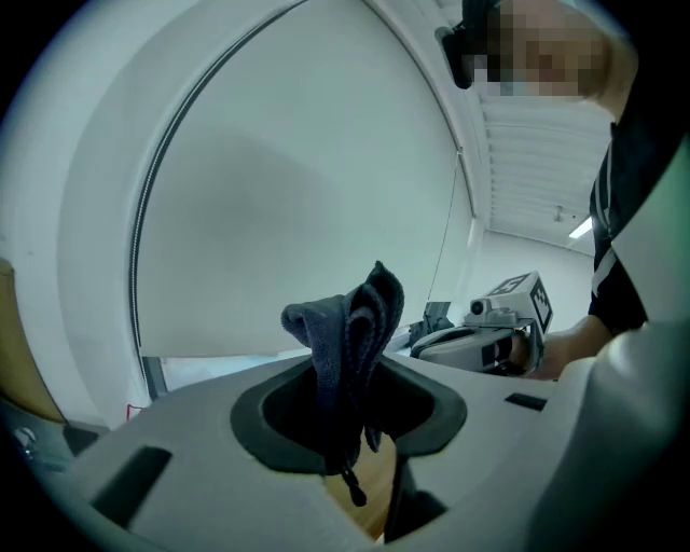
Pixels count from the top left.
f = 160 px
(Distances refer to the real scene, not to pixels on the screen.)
Input: If I drew a straight line from the spot at pixel (x=454, y=347) to the spot at pixel (x=232, y=152), how long would it be?
Output: It comes to 52 centimetres.
Input: Estimate depth: the spot at pixel (x=496, y=261).
Output: It's about 253 centimetres away.
Input: Seen from the camera, which is farther off, the spot at pixel (x=483, y=225) or the spot at pixel (x=436, y=276)?
Output: The farther one is the spot at pixel (x=483, y=225).
Input: Give me the depth of the spot at pixel (x=232, y=152).
Output: The camera is 28 centimetres from the spot at pixel (x=232, y=152).
Input: what depth is the spot at pixel (x=468, y=218) at
Output: Around 213 centimetres.
Input: what's the gap in depth from the spot at pixel (x=454, y=347) to the spot at pixel (x=483, y=240)
Output: 262 centimetres behind.
